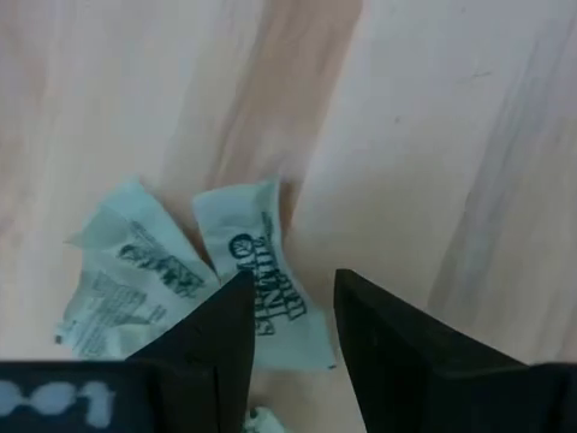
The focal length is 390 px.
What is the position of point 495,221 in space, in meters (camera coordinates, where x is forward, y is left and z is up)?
(0.108, -0.056, -0.001)

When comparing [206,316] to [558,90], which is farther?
[558,90]

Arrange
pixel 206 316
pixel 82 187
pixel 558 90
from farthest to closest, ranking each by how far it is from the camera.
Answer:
pixel 82 187, pixel 558 90, pixel 206 316

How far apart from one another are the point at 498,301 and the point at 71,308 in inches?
5.16

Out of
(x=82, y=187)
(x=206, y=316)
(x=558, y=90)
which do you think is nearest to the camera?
(x=206, y=316)

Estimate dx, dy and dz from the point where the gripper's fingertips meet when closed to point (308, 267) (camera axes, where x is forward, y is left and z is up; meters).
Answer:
(0.006, -0.003, 0.005)

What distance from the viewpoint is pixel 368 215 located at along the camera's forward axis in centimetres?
11.3

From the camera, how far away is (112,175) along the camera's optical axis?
12.4cm

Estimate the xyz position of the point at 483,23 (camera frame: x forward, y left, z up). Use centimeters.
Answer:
(10.7, -5.2, 5.2)

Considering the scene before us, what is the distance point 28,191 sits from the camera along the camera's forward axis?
0.129 metres

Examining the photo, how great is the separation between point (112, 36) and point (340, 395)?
13.3 cm

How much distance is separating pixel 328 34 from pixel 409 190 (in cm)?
5.0

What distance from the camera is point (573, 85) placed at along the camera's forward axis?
0.344 feet

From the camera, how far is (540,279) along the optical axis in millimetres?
107

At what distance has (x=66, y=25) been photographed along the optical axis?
12.5 centimetres

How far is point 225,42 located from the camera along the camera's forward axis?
117mm

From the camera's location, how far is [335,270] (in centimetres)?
11.5

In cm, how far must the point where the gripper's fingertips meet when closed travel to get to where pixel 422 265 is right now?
3.5

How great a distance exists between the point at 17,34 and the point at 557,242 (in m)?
0.180

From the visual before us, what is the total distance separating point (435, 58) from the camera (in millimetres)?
109

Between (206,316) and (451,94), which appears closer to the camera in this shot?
(206,316)

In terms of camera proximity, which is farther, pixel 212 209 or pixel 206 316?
pixel 212 209

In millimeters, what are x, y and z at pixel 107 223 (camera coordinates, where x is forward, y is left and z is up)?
(121, 58, -2)

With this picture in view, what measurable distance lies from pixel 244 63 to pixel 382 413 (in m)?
0.099

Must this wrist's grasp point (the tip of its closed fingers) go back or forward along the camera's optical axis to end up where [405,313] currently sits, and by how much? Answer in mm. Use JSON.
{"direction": "back", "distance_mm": 31}

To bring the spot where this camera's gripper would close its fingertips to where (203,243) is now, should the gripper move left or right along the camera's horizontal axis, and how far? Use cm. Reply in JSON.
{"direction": "left", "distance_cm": 2.8}

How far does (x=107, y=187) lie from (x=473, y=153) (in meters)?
0.111
